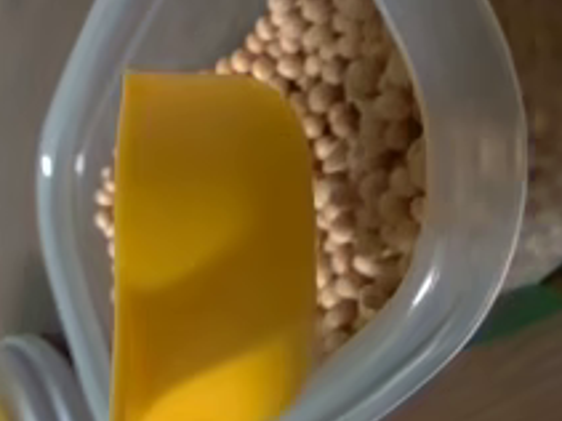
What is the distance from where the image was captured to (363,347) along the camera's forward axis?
158 mm

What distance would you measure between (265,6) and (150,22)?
28 mm

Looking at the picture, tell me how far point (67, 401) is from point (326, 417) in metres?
0.26

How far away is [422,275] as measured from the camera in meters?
0.14

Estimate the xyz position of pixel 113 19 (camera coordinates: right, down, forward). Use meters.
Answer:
(-0.042, -0.048, 0.217)

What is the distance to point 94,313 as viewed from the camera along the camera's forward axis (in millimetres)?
252

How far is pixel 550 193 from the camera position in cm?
16.6

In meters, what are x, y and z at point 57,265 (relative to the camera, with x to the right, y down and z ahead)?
(-0.069, 0.017, 0.259)

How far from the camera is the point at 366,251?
0.18m

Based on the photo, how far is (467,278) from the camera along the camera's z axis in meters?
0.14

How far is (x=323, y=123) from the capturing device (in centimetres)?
19.5

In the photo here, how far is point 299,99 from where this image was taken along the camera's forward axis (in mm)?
202

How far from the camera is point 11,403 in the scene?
40.7 cm

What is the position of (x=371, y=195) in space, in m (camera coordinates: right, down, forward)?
(0.017, -0.003, 0.183)
